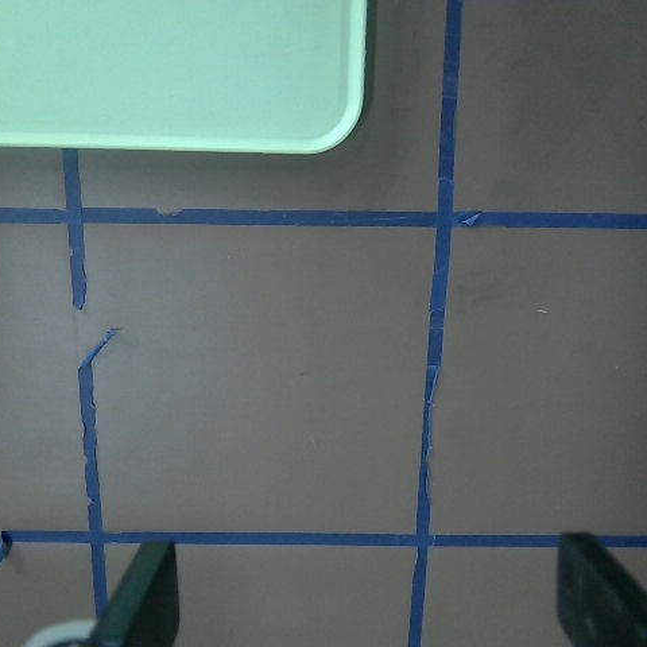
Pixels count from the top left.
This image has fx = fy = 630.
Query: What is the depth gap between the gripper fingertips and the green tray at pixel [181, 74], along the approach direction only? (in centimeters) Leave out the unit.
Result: 24.8
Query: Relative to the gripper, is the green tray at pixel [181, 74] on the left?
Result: Yes.
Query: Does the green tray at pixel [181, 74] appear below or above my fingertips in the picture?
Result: Above.
